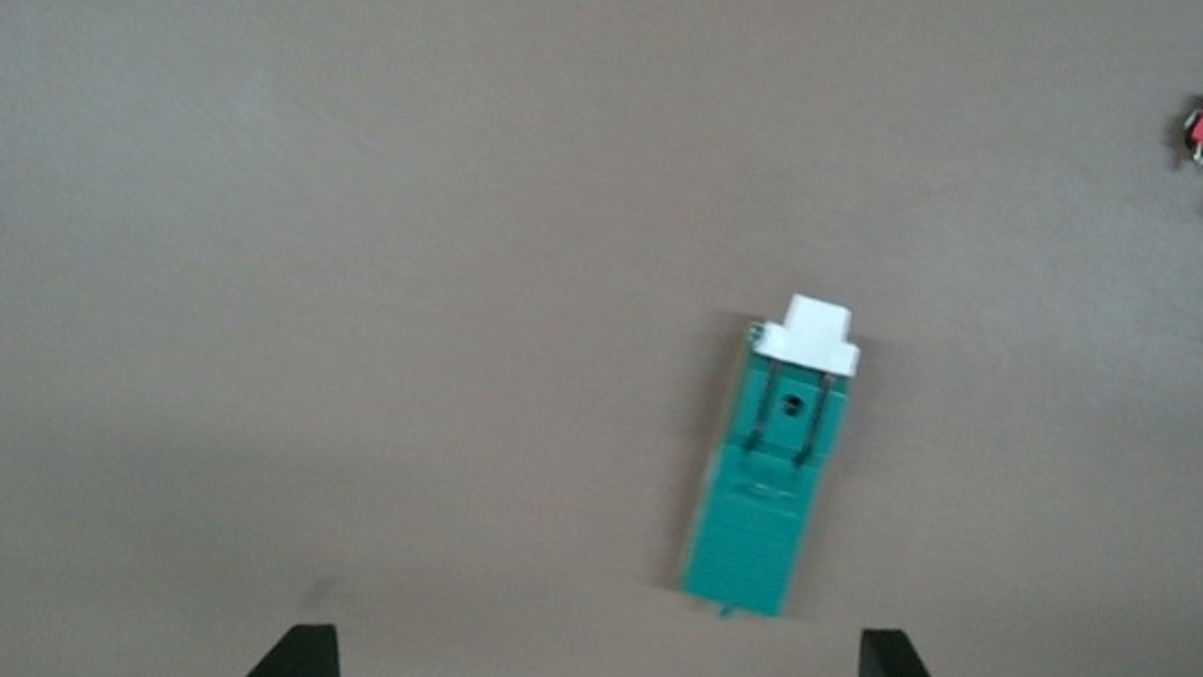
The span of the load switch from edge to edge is 1.7 inches.
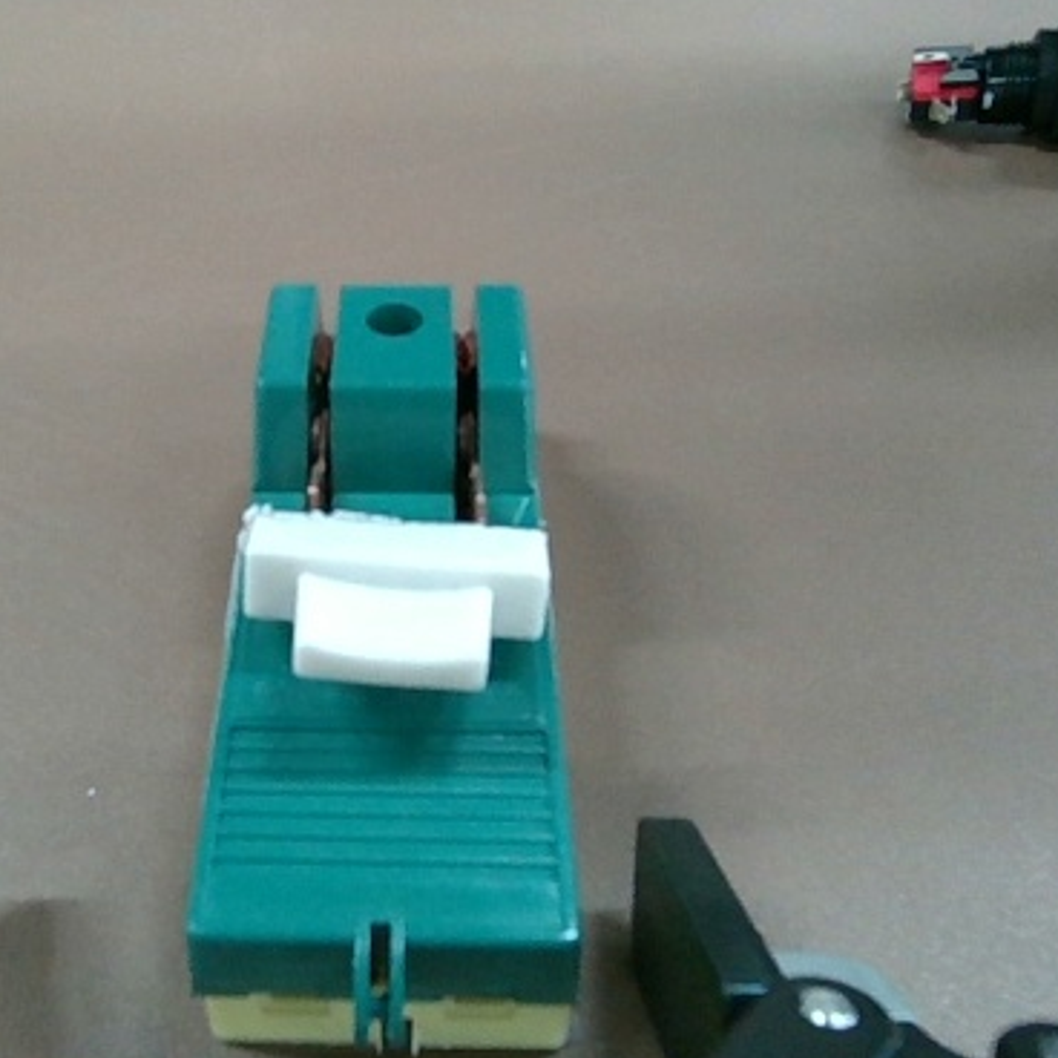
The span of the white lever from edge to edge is 0.5 inches.
